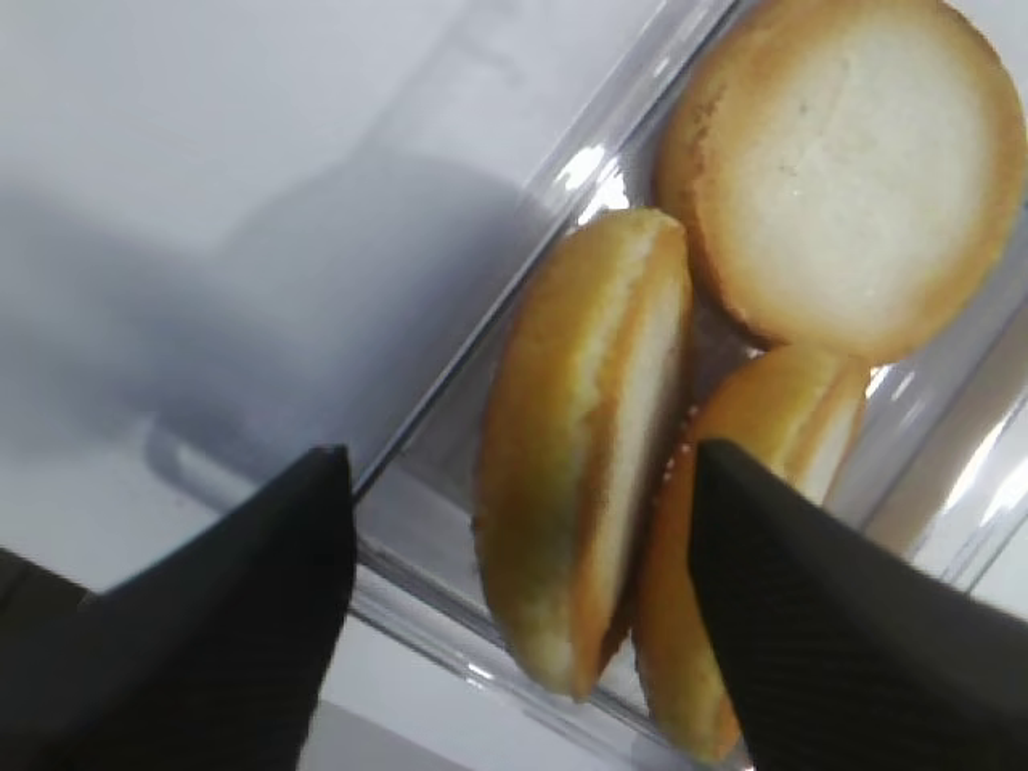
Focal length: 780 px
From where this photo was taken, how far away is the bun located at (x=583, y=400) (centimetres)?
Close to 12.2 centimetres.
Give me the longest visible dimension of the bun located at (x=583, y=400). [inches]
around 3.2 inches
